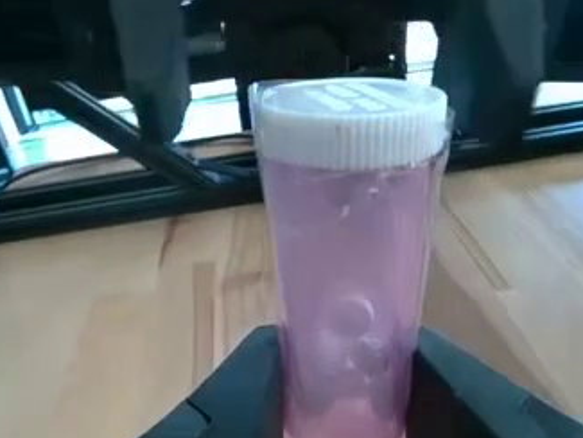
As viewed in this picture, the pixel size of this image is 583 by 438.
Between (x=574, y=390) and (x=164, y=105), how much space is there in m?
0.26

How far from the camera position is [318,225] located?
80mm

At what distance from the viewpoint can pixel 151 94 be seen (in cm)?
10.7

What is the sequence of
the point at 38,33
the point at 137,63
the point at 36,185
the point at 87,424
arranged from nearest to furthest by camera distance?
the point at 137,63 → the point at 38,33 → the point at 87,424 → the point at 36,185

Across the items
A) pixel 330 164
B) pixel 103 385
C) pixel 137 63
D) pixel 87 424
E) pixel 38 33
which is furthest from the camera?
pixel 103 385

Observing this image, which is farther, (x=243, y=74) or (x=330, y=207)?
(x=243, y=74)

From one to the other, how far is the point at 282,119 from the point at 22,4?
0.11 metres

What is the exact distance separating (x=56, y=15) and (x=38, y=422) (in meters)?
0.24

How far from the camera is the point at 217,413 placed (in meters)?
0.07

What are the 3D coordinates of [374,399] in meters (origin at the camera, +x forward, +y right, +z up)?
(0.091, 0.013, -0.029)

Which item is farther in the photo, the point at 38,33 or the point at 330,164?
the point at 38,33

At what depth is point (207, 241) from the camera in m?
0.46

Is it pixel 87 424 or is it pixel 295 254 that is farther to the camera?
pixel 87 424

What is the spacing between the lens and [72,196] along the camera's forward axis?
1.752ft

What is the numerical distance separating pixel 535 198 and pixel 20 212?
1.417 ft

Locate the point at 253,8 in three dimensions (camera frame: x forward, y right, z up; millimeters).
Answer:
(149, -10, 53)

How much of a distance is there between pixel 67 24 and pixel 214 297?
10.44 inches

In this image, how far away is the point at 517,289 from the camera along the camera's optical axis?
356mm

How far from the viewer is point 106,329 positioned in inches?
14.67

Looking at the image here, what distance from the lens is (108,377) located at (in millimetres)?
332

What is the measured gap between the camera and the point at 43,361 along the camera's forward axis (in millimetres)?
351

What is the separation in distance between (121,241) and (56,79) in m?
0.33

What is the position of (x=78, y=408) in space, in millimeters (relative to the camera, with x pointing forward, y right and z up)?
(313, -118, -104)
